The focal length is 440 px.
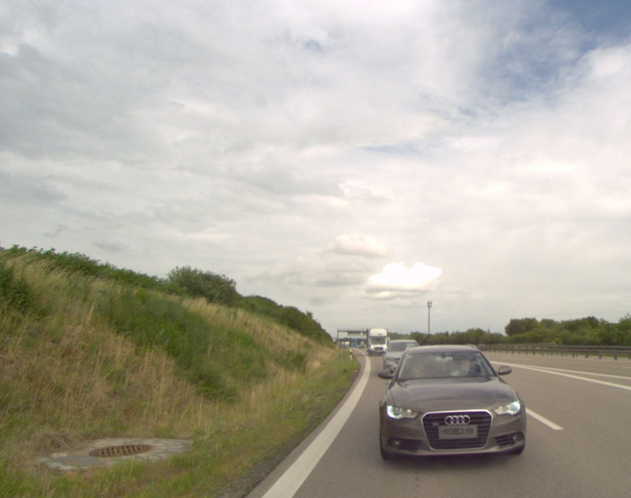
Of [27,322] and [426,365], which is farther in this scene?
[27,322]

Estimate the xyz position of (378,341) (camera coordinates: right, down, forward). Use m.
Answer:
(7.35, 10.41, 49.52)

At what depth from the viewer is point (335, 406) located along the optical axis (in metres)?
11.5

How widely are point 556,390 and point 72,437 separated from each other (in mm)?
11942

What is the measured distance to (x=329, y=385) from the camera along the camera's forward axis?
1662cm

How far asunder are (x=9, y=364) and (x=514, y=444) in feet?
31.9

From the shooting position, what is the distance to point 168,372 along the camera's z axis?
1425 cm

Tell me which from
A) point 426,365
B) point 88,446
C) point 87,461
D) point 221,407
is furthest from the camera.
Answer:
point 221,407

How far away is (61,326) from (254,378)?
22.7 ft

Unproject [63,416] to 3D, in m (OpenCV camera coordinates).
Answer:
(-4.39, 3.11, 8.88)

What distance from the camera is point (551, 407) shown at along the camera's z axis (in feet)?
28.6

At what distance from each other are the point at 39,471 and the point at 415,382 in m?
5.29

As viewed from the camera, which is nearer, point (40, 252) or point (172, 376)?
point (172, 376)

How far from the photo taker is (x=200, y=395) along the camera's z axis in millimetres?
13518

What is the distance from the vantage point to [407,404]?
5.03 meters

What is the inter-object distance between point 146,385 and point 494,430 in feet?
33.8

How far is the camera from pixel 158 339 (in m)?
15.5

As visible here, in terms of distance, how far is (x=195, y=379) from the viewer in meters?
14.5

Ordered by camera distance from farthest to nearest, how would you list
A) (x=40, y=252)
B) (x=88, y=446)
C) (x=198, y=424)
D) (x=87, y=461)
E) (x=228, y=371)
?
1. (x=40, y=252)
2. (x=228, y=371)
3. (x=198, y=424)
4. (x=88, y=446)
5. (x=87, y=461)

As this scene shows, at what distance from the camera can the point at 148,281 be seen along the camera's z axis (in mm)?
39050

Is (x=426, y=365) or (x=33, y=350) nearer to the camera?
(x=426, y=365)

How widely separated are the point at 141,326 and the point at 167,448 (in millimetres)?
7671

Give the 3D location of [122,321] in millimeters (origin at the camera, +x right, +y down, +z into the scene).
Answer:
(-5670, 2389, 15318)
